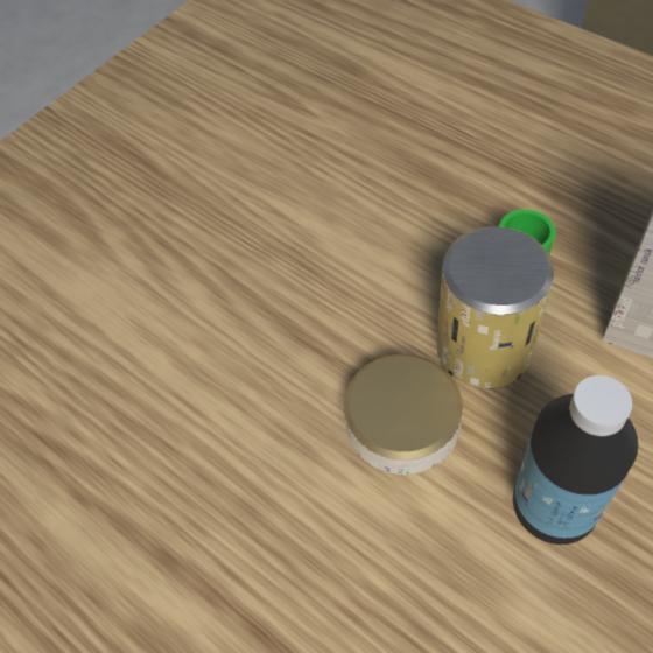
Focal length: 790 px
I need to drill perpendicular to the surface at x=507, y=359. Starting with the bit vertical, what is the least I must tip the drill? 90°
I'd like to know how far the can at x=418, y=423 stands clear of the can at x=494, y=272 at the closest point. 0.4 in
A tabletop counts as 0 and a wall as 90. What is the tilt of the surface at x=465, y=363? 90°
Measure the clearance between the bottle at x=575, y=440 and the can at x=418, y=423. 2.0 in
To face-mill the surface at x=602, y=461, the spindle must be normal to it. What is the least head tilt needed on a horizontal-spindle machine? 28°
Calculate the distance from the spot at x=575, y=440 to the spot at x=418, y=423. 5.5 in
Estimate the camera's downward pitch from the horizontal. 57°
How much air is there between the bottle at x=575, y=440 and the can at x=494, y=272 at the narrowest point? 2.6 in
